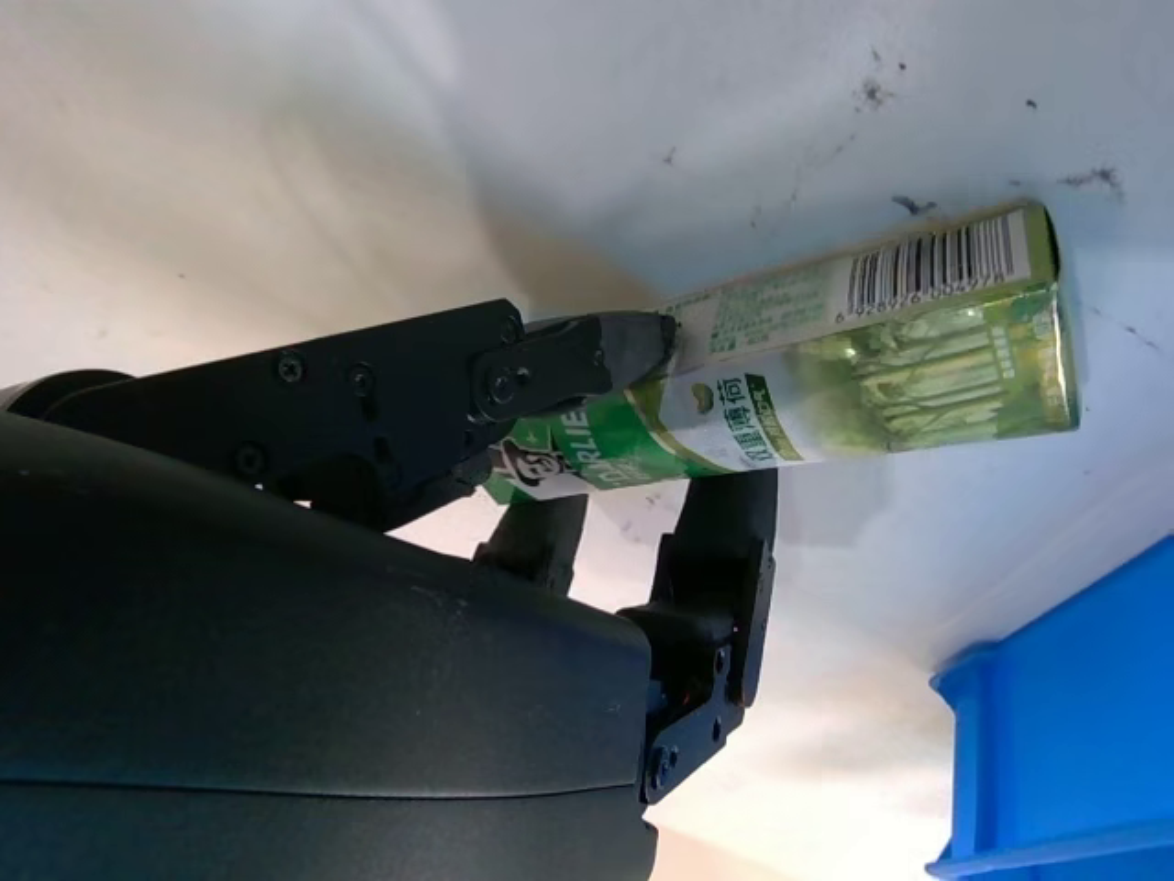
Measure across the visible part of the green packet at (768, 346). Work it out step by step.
Actual size: about 4.2 cm
Edge pixels: (758, 273), (785, 464)
Size in pixels = sqrt((785 - 758)^2 + (464 - 273)^2) = 193 px
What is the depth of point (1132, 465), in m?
0.177
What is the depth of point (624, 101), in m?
0.139
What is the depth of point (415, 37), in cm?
14.1
